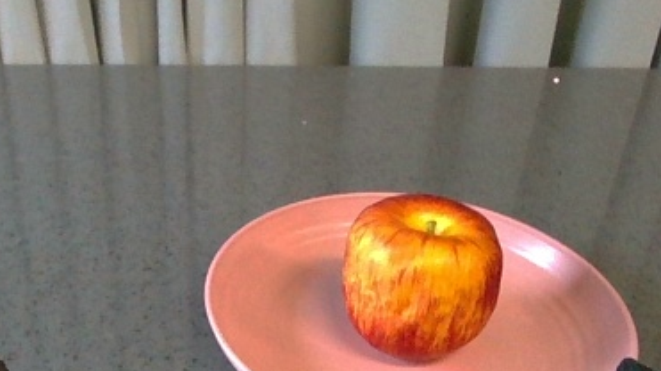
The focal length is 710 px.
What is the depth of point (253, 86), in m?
0.675
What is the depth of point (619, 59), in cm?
72.3
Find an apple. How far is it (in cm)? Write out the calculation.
Pixel: (421, 254)
Endpoints: (422, 195), (422, 361)
Size in pixels = 361 - 195 = 166 px
Real size ~ 7.4 cm
Depth = focal length * real size / size in pixels = 710 * 7.4 / 166 = 31.7 cm
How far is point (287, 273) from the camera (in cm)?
38.2
